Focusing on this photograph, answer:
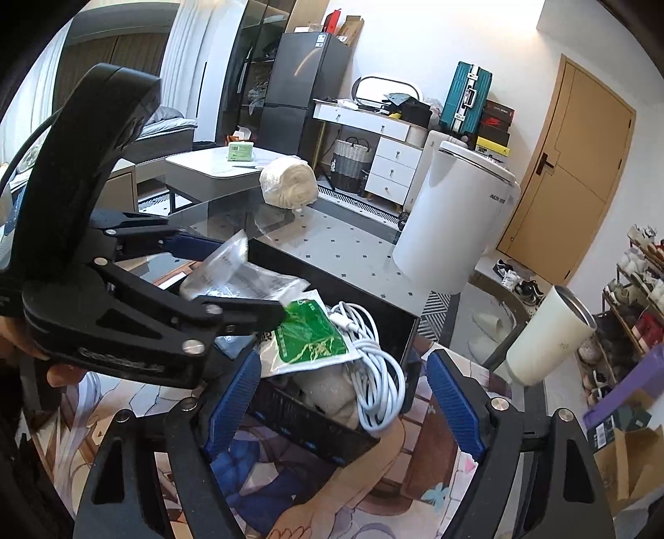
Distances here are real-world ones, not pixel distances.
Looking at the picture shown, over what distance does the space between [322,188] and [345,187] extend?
0.679 feet

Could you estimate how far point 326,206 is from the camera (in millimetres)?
558

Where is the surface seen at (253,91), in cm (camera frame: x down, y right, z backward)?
(-204.9, -95.1, -194.2)

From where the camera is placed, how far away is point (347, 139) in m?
2.072

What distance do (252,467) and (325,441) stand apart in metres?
0.063

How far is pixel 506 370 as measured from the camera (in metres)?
0.282

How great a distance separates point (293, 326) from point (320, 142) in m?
2.359

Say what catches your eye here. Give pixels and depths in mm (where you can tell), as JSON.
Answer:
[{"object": "coiled white cable", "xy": [374, 373]}, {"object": "green packet", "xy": [311, 336], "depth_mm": 146}, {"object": "black bin", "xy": [399, 319], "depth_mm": 211}, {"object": "beige cloth", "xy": [328, 394], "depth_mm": 149}, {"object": "white round bin", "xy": [452, 224], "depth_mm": 333}, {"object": "white cup", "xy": [544, 336], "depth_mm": 229}]

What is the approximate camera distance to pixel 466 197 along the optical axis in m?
0.305

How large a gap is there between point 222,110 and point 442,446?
127.50 inches

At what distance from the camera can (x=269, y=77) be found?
5.552 ft

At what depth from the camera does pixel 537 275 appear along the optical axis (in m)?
1.977

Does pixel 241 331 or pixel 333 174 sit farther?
pixel 333 174

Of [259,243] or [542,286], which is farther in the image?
[542,286]

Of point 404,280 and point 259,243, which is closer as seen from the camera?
point 259,243

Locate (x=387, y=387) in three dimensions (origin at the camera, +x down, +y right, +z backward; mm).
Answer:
(48, 20, -114)

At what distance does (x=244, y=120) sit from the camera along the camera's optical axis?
6.993 feet

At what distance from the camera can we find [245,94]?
198.5 cm
